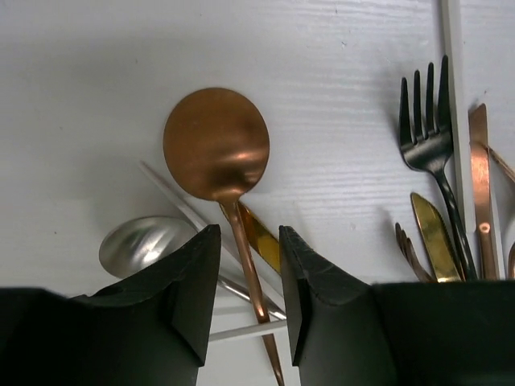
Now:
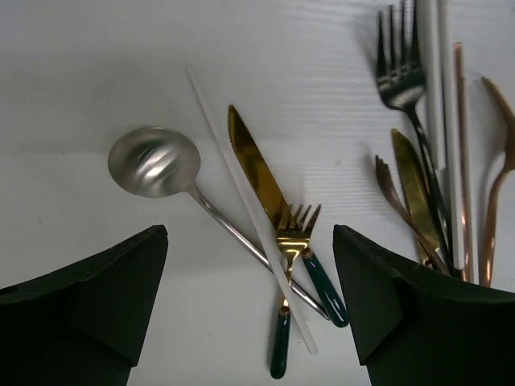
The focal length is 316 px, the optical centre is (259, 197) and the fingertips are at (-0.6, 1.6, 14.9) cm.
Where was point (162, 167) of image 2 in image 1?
[162, 248]
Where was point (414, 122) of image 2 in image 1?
[439, 182]
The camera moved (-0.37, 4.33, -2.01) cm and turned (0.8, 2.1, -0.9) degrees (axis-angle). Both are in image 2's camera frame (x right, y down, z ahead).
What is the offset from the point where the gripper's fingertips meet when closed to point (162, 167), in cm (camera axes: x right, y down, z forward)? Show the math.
In image 1: (162, 248)
Lens distortion: small
Without the rotation = (162, 248) rotated by (-0.8, -2.1, 0.9) degrees = (148, 252)
Disparity in y = 252 - 167 = 85 px
Pixels from centre = 252 - 197 = 55 px
Depth = (focal length × move down - pixels from centre × move ahead) / disparity = (316 × 4.33 - 55 × (-2.01)) / 85 = (1368.28 - (-110.55)) / 85 = 1478.83 / 85 = 17.4 cm
Right of the camera = (x - centre x) × depth / focal length = (162 - 259) × 17.4 / 316 = -5.3 cm
Down from the camera = (y - centre y) × depth / focal length = (167 - 197) × 17.4 / 316 = -1.7 cm
Offset = (right, down, depth) - fingertips = (-5.3, -1.7, 17.4) - (-0.6, 1.6, 14.9) = (-4.7, -3.3, 2.5) cm
Between the fingers? no
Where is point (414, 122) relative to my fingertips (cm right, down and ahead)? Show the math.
In image 1: (439, 182)
Lens distortion: small
Without the rotation = (439, 182) rotated by (-0.8, -2.1, 0.9) degrees = (424, 189)
Disparity in y = 189 - 122 = 67 px
Pixels from centre = 189 - 197 = -8 px
Depth = (focal length × move down - pixels from centre × move ahead) / disparity = (316 × 4.33 - (-8) × (-2.01)) / 67 = (1368.28 - 16.08) / 67 = 1352.2 / 67 = 20.2 cm
Right of the camera = (x - centre x) × depth / focal length = (414 - 259) × 20.2 / 316 = 9.9 cm
Down from the camera = (y - centre y) × depth / focal length = (122 - 197) × 20.2 / 316 = -4.8 cm
Offset = (right, down, depth) - fingertips = (9.9, -4.8, 20.2) - (-0.6, 1.6, 14.9) = (10.5, -6.4, 5.3) cm
Between the fingers? no
